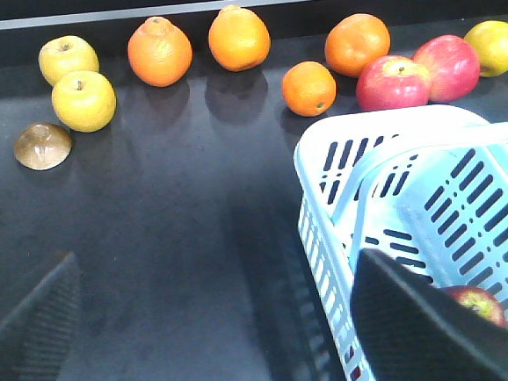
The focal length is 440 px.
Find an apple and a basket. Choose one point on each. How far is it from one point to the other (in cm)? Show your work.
Apple: pixel (452, 62), depth ≈ 59.1 cm
Basket: pixel (409, 183), depth ≈ 51.1 cm
Gap across the image ≈ 18.4 cm
Depth gap = 59.1 - 51.1 = 8.0 cm
Straight-line distance = √(gap across the image² + depth gap²) = √(18.4² + 8.0²) = 20.1 cm
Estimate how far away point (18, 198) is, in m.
0.538
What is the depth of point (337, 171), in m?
0.474
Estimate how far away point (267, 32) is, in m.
0.667
